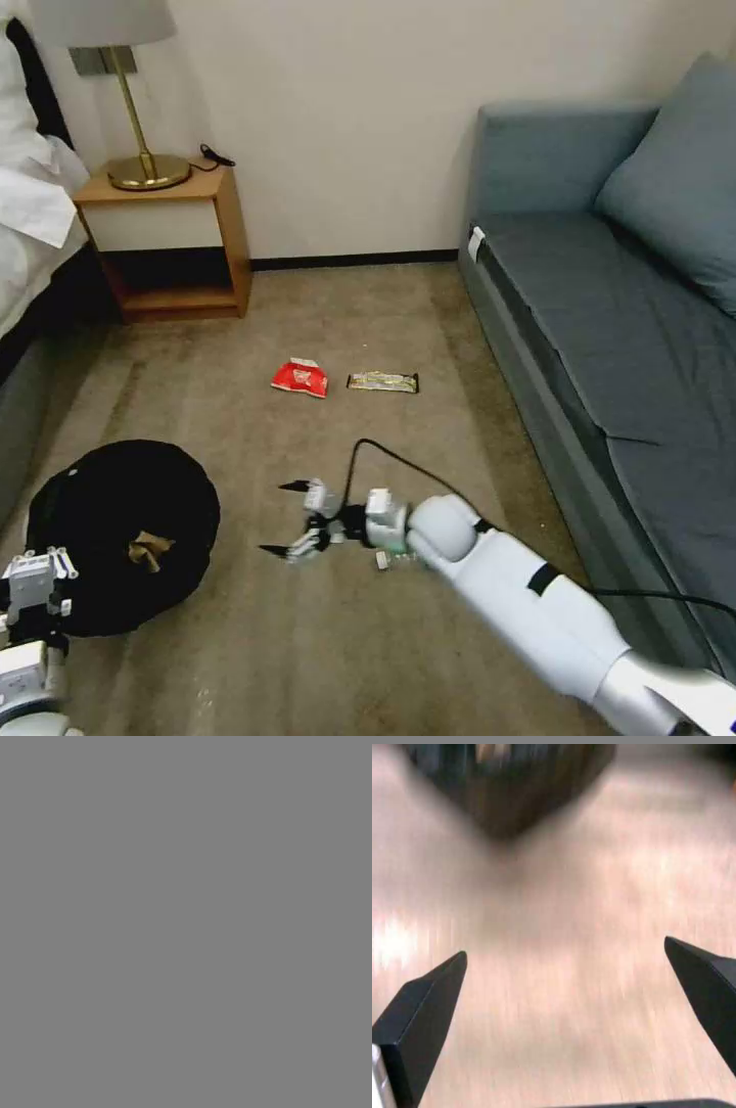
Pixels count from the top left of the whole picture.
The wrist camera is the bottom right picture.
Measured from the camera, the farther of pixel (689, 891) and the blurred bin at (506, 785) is pixel (689, 891).
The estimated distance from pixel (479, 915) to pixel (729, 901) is five hundred five millimetres.
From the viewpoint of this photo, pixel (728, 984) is eighty-eight millimetres away.
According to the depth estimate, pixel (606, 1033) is three hundred eighteen millimetres from the camera.
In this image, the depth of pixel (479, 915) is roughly three hundred seventy millimetres.
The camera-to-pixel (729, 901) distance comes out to five hundred twenty-nine millimetres.
